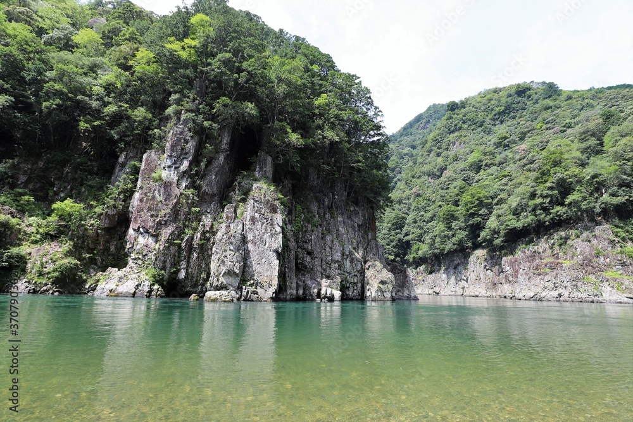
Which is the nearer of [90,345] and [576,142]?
[90,345]

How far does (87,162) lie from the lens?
31.1 metres

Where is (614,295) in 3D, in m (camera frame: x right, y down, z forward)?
(37.23, 10.53, 40.47)

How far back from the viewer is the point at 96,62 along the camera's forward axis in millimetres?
32719

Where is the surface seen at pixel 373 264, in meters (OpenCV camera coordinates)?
(6.66, 6.19, 37.66)

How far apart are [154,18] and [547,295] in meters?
70.3

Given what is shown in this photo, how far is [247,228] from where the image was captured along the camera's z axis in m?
27.7

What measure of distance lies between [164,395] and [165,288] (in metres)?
24.3

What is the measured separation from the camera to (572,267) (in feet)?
150

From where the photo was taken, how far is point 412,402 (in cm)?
532

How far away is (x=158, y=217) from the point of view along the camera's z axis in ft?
89.8

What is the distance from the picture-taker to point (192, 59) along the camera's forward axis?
1214 inches

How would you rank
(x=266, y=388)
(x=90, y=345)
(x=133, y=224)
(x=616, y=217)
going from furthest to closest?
(x=616, y=217)
(x=133, y=224)
(x=90, y=345)
(x=266, y=388)

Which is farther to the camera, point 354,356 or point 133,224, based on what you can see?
point 133,224

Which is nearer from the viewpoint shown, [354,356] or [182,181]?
[354,356]

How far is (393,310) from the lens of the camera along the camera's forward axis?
23312 millimetres

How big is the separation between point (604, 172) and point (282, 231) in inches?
2005

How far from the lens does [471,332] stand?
13.5 m

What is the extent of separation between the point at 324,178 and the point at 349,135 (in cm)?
637

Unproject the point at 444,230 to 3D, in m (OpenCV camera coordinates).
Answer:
(28.76, 4.43, 73.00)

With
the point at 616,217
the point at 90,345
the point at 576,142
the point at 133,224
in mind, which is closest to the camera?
the point at 90,345

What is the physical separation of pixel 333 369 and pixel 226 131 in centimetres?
2899

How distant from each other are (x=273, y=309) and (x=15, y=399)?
16.2m
